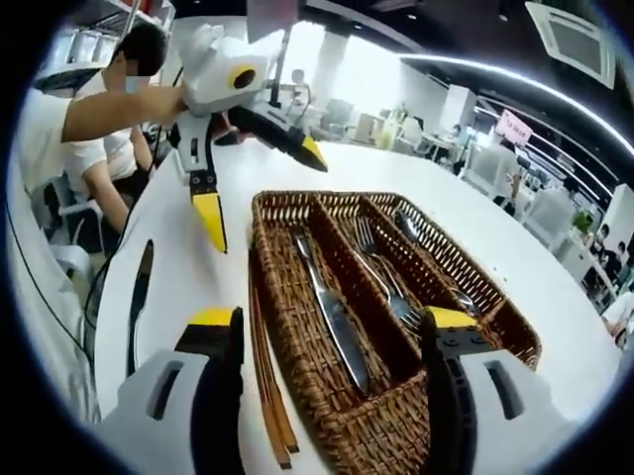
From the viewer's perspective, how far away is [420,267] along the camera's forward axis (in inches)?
8.78

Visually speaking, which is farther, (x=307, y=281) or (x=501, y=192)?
(x=501, y=192)

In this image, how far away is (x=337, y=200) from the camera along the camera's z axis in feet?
1.007

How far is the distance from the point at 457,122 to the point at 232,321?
4.926 m

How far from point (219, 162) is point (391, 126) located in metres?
3.439

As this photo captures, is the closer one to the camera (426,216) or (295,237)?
(295,237)

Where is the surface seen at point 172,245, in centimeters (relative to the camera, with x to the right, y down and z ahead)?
(-19.5, 3.2, 20.9)

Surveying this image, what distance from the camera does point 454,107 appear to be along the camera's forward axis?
3542mm

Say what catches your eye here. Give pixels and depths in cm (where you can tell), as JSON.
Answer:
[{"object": "white table", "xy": [187, 277], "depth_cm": 18.4}, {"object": "spoon", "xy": [408, 226], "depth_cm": 31.7}, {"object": "knife", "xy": [333, 312], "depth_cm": 18.8}, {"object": "wicker tray", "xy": [327, 435]}, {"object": "desk", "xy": [555, 287]}, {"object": "basket", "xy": [296, 346], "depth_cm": 11.4}]

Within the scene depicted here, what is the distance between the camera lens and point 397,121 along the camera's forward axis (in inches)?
123.32

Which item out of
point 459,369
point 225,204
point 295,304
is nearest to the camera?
point 459,369

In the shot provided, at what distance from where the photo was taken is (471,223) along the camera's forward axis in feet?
1.585

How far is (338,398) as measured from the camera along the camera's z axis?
12.1 cm

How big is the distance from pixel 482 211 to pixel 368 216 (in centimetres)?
57.9

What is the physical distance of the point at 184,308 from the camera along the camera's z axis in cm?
15.5

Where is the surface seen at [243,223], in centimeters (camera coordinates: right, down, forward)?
(-12.0, 0.4, 28.1)

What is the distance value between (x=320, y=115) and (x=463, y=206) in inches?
99.01

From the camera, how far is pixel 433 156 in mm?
3087
